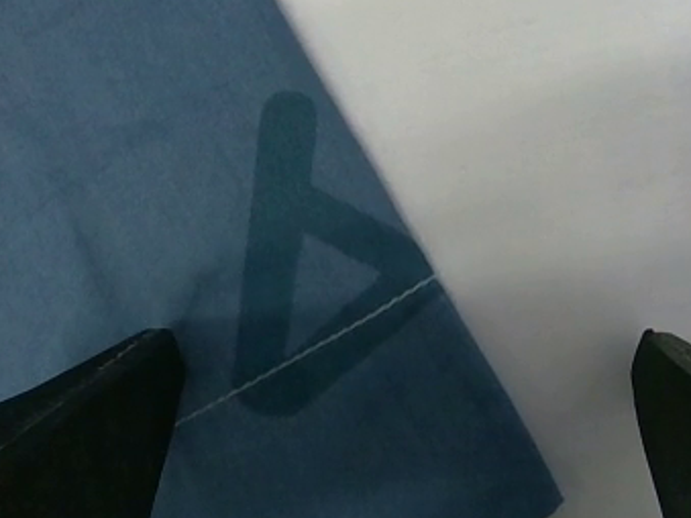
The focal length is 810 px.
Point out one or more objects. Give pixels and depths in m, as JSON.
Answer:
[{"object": "rumpled blue cloth mat", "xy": [64, 200], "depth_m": 0.158}]

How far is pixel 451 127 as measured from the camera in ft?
0.50

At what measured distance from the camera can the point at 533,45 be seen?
15.2 cm

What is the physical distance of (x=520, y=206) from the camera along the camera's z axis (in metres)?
0.15

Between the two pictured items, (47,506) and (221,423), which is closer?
(47,506)

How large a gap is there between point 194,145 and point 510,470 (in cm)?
8.6

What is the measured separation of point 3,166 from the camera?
15.9 cm

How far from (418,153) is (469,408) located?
0.162ft

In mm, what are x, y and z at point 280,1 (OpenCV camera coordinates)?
(-13, -50, 156)

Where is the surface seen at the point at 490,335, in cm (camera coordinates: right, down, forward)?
(2.8, 1.5, 15.2)

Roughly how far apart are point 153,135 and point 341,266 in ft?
0.14

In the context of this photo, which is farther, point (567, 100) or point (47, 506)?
point (567, 100)

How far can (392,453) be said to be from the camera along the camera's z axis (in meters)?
0.15

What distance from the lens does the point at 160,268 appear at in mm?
156

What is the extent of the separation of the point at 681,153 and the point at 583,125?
0.064 ft

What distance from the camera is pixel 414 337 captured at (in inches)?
5.97

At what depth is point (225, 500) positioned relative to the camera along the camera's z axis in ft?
0.51
